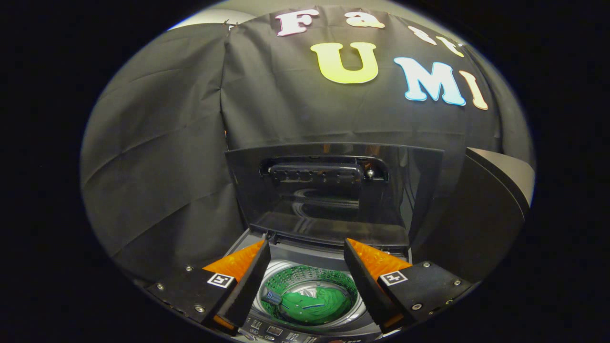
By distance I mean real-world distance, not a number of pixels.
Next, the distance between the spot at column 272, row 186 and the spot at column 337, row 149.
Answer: ~13.8 cm
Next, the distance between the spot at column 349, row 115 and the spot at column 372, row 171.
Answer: ~52.1 cm
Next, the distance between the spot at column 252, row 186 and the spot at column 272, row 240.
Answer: ~13.7 cm
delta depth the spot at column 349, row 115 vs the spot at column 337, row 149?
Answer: ~41.5 cm
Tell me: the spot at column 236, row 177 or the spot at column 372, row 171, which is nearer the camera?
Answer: the spot at column 372, row 171
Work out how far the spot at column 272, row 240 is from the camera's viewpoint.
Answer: ~29.6 cm
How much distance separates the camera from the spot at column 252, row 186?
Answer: ~28.6 cm
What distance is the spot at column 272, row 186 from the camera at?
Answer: ~27.1 cm
